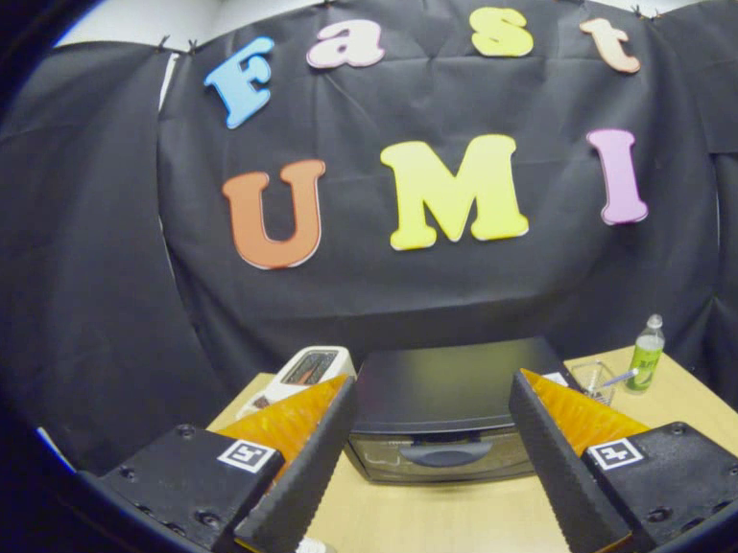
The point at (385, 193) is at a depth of 0.776 metres.
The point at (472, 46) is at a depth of 0.633 metres.
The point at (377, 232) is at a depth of 0.791 metres.
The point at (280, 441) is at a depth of 0.091 metres.
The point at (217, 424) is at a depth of 0.584 metres.
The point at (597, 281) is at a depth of 0.694 metres.
